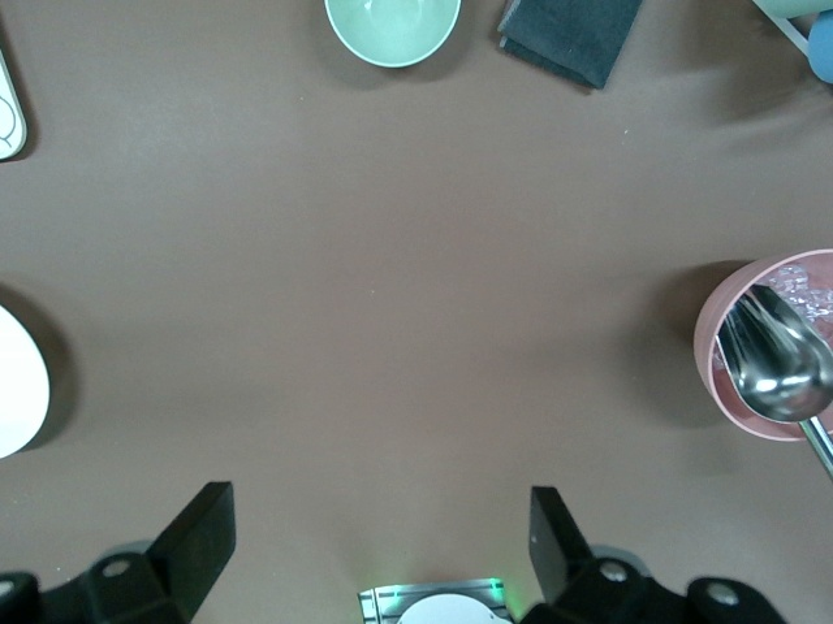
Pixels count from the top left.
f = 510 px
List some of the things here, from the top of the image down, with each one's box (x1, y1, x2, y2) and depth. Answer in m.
- mint green bowl: [325, 0, 461, 68], 0.481 m
- dark teal cloth: [498, 0, 642, 88], 0.474 m
- pink bowl: [694, 250, 833, 441], 0.486 m
- metal spoon: [718, 285, 833, 478], 0.510 m
- white plate: [0, 307, 49, 458], 0.572 m

